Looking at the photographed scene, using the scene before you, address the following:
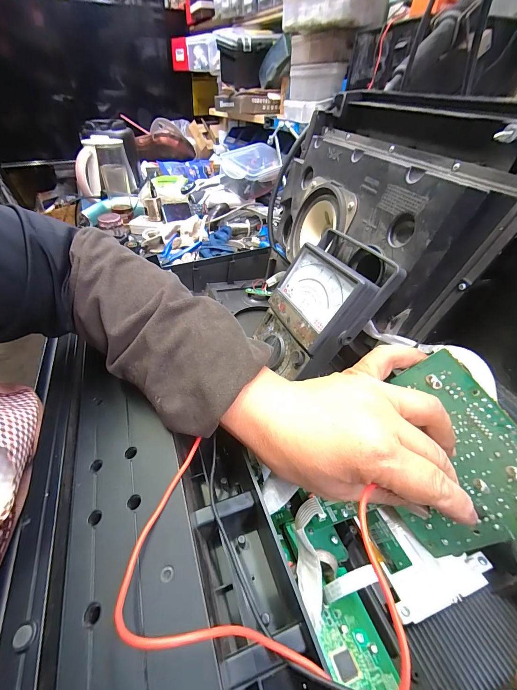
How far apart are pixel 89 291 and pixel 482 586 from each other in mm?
400

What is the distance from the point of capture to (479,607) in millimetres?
251

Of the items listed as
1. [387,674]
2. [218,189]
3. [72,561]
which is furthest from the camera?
[218,189]

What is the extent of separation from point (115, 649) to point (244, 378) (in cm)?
16.7

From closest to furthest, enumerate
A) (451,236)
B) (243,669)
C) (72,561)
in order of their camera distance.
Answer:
(243,669) → (72,561) → (451,236)

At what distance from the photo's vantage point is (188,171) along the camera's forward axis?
3.701 ft

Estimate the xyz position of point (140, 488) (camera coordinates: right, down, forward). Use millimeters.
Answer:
(-89, 106, 212)

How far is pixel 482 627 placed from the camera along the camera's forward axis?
0.242 m

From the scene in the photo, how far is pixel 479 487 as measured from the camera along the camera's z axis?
0.768 feet

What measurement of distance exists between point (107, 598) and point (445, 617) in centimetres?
25.3

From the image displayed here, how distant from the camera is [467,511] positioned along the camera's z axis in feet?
0.635

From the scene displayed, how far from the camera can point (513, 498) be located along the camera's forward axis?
0.228 meters

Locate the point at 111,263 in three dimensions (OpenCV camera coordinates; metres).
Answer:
(-0.131, -0.072, 0.249)

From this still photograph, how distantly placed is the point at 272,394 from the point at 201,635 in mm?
141

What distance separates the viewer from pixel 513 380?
306 mm

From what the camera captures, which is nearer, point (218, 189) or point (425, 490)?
point (425, 490)

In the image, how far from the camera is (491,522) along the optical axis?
0.776 feet

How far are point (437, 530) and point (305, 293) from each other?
24.9 centimetres

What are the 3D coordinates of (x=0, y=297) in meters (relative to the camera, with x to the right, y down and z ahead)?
(-0.197, -0.036, 0.207)

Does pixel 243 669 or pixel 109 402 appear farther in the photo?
pixel 109 402

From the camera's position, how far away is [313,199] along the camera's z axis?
0.432 meters

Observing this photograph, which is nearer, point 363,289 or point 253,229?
point 363,289
